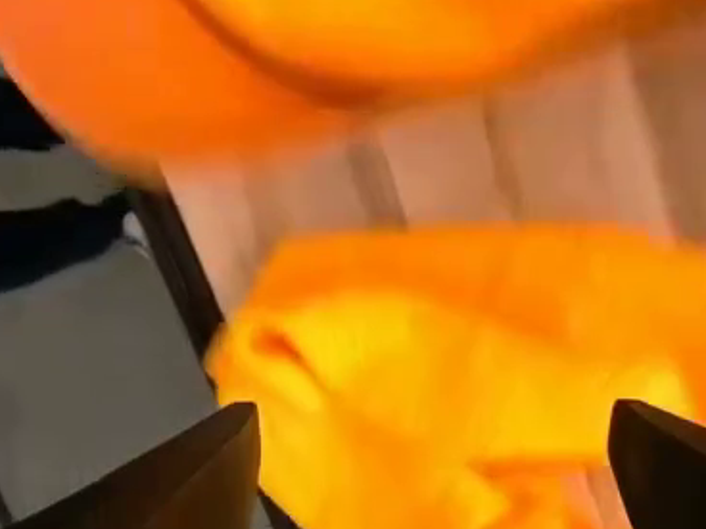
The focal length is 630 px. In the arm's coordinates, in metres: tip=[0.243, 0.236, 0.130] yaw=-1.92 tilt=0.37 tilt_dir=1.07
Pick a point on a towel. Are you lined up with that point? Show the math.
Towel: at (488, 380)
Spot straight below the gripper: (539, 279)
Gap right in the image: about -0.013 m
Gap up in the image: about -0.032 m
Image right, in the arm's axes = (cos(yaw), sin(yaw)) = (cos(-1.92), sin(-1.92)) = (-0.342, -0.940)
Image up, in the arm's axes = (-sin(yaw), cos(yaw)) = (0.940, -0.342)
Move = gap right * image right + gap up * image up = -0.013 * (-0.342, -0.940) + (-0.032) * (0.940, -0.342) = (-0.026, 0.023) m
Goal = tip + move = (0.243, 0.236) + (-0.026, 0.023) = (0.217, 0.259) m
Length of the move = sqrt((-0.026)^2 + 0.023^2) = 0.035 m
Lined up (within 0.02 m)? 0.035 >= 0.02, so no
